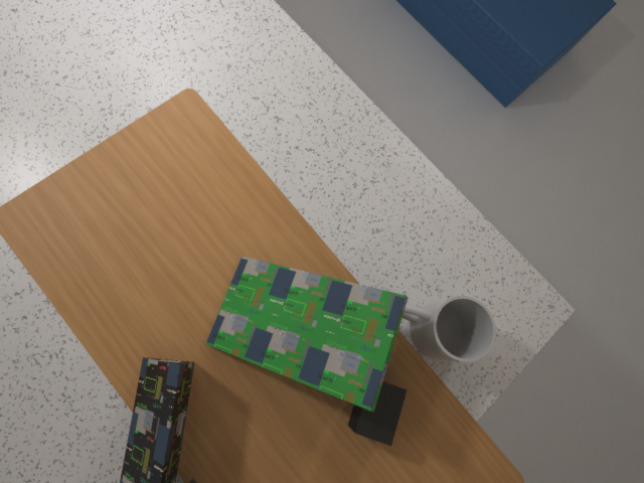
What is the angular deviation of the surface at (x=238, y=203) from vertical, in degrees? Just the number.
90
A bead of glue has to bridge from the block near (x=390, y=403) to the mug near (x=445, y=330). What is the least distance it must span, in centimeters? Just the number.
5
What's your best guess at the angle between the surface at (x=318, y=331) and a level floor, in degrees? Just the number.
34
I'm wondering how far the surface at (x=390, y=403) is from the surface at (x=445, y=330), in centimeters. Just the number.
12
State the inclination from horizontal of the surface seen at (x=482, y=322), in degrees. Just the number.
90
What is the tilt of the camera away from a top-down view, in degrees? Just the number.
15
